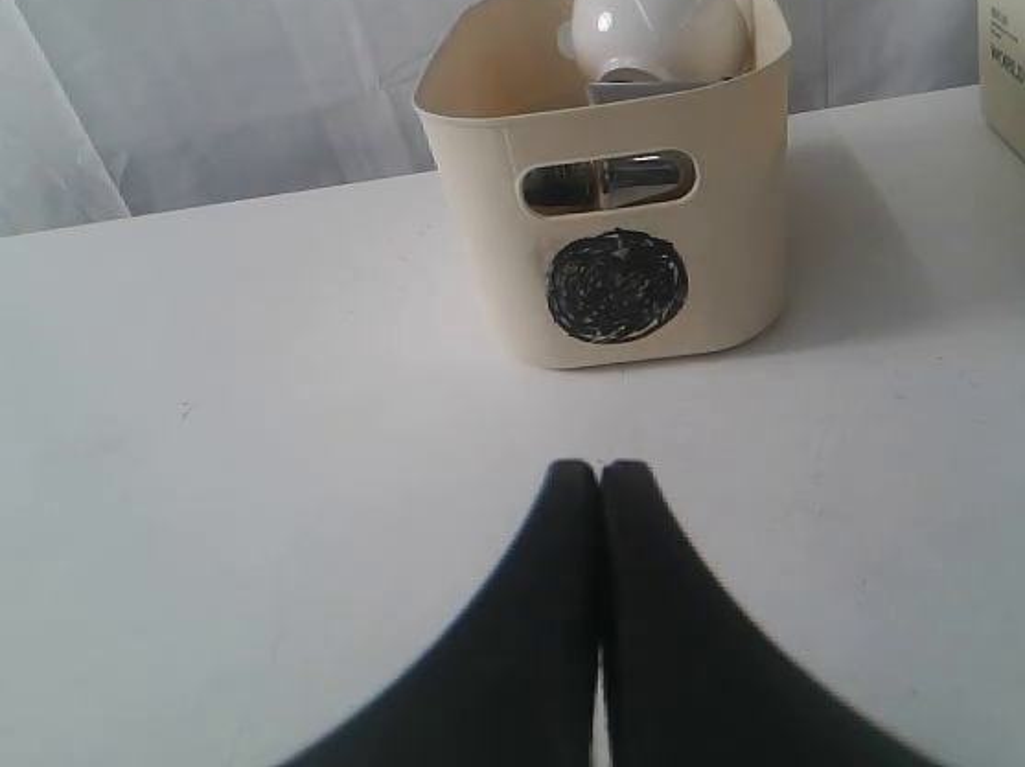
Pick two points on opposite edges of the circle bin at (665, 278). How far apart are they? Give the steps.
True size ~ 15.4 cm
Edges: (447, 195), (783, 144)
Size in pixels = sqrt((783 - 447)**2 + (195 - 144)**2) = 340 px
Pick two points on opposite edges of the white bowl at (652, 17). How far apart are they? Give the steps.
True size ~ 10.3 cm
Edges: (571, 20), (744, 20)
Size in pixels = 744 - 571 = 173 px
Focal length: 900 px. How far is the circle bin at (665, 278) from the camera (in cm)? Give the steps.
Distance from the camera = focal length * true size / size in pixels = 900 * 15.4 / 340 = 40.8 cm
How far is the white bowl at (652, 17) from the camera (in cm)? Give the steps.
Distance from the camera = focal length * true size / size in pixels = 900 * 10.3 / 173 = 53.6 cm
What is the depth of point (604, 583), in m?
0.091
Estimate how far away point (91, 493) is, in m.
0.439
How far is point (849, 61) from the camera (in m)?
0.750
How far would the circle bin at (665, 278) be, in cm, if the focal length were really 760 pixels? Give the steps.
Distance from the camera = focal length * true size / size in pixels = 760 * 15.4 / 340 = 34.4 cm
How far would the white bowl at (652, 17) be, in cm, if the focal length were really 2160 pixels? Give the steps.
Distance from the camera = focal length * true size / size in pixels = 2160 * 10.3 / 173 = 128.6 cm
